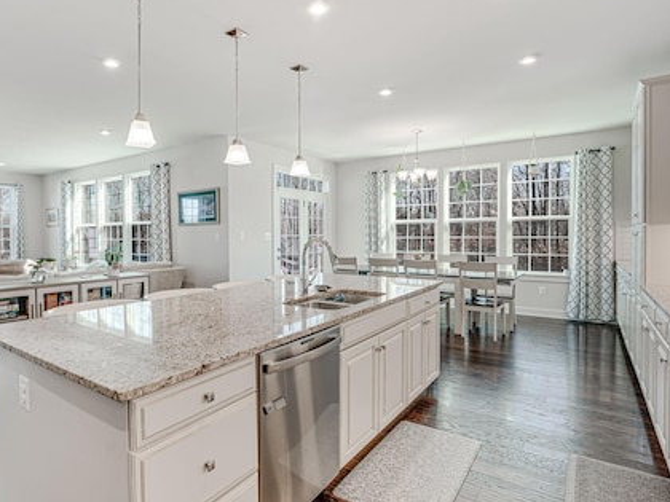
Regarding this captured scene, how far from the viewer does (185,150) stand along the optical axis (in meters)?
6.22

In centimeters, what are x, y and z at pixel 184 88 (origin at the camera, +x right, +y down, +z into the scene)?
(-148, -158, 390)

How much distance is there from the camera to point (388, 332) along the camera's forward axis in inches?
104

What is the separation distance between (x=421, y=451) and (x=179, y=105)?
4.01 metres

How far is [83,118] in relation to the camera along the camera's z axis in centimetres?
476

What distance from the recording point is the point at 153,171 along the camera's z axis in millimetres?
6468

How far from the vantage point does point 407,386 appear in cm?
292

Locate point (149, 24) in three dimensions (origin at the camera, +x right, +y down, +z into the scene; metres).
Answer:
(-1.26, -1.53, 2.68)

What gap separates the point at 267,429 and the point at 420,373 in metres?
1.75

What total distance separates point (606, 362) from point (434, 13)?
360 centimetres

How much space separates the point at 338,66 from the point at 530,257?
4777 mm

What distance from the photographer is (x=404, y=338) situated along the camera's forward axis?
285 cm

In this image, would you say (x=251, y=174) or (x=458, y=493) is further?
(x=251, y=174)

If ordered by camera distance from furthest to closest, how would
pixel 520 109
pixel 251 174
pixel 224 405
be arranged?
pixel 251 174 → pixel 520 109 → pixel 224 405

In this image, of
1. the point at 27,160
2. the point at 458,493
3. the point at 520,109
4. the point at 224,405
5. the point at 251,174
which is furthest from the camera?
the point at 27,160

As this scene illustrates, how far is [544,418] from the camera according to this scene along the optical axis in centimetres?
306

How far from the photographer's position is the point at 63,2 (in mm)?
2348

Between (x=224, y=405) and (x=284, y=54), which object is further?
(x=284, y=54)

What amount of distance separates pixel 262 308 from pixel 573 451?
2.01m

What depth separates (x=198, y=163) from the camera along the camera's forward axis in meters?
6.05

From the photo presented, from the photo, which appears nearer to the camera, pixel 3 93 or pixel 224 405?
pixel 224 405

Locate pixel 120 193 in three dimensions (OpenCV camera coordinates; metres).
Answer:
(-4.09, -1.09, 7.52)

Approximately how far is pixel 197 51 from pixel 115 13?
0.71 metres
